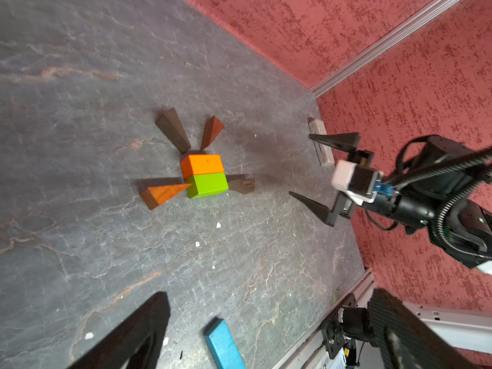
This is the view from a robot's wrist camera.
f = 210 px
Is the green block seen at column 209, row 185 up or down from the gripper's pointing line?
Down

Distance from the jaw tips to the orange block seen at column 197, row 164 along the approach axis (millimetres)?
243 mm

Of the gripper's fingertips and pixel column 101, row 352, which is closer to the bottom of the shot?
Pixel column 101, row 352

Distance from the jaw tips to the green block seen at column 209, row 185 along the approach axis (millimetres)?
234 mm

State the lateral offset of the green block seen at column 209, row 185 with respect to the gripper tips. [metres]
0.097 m to the left

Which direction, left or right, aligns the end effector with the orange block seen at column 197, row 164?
Left

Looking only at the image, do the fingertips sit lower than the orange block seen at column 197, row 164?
Yes

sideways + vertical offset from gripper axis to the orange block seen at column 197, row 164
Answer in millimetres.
115 mm to the left and 36 mm down

